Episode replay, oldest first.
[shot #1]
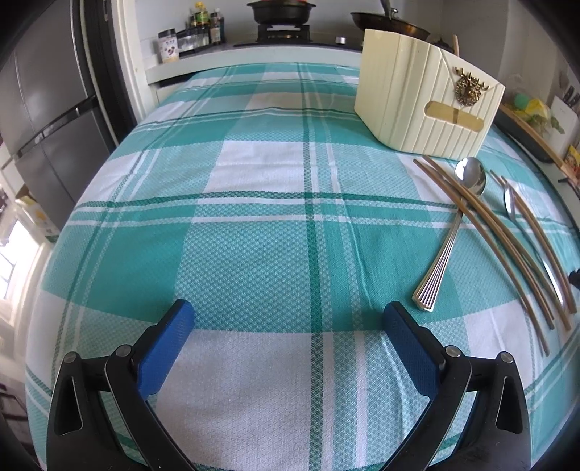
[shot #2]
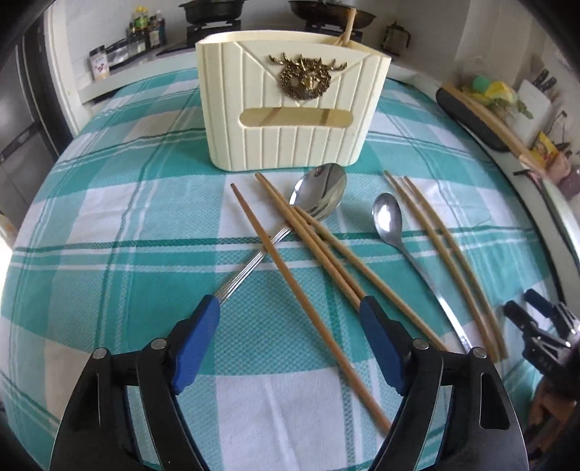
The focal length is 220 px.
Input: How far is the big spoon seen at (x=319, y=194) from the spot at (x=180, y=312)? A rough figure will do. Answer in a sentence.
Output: The big spoon seen at (x=319, y=194) and the spot at (x=180, y=312) are 14 cm apart.
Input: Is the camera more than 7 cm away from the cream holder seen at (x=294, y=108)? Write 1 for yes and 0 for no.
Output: 1
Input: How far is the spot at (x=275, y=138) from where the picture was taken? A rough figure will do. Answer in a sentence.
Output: From where the picture was taken, the spot at (x=275, y=138) is about 18 cm away.
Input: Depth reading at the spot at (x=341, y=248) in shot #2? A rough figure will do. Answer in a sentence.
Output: The distance between the camera and the spot at (x=341, y=248) in shot #2 comes out to 16 cm.
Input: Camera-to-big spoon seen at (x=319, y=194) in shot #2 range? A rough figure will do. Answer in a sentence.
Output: Looking through the camera, the big spoon seen at (x=319, y=194) in shot #2 is about 18 cm away.
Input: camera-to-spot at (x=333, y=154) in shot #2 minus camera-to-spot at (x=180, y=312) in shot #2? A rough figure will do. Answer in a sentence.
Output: Measured from the camera, the spot at (x=333, y=154) in shot #2 sits behind the spot at (x=180, y=312) in shot #2 by 7 cm.
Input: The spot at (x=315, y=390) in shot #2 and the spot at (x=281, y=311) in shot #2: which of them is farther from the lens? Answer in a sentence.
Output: Ranking the spot at (x=315, y=390) in shot #2 and the spot at (x=281, y=311) in shot #2 by depth, the farther comes out as the spot at (x=281, y=311) in shot #2.
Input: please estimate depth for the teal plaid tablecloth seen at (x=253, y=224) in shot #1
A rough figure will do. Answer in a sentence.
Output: Looking through the camera, the teal plaid tablecloth seen at (x=253, y=224) in shot #1 is about 14 cm away.
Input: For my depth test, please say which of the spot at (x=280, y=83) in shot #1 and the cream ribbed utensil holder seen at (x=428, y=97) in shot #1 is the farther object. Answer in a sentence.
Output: Comparing how far the spot at (x=280, y=83) in shot #1 and the cream ribbed utensil holder seen at (x=428, y=97) in shot #1 are from the camera, the farther is the spot at (x=280, y=83) in shot #1.
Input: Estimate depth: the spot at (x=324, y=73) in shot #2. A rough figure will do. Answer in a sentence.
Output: The depth at the spot at (x=324, y=73) in shot #2 is 13 cm.
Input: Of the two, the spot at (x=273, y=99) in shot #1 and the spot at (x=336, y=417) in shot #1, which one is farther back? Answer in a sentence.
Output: Comparing how far the spot at (x=273, y=99) in shot #1 and the spot at (x=336, y=417) in shot #1 are from the camera, the farther is the spot at (x=273, y=99) in shot #1.
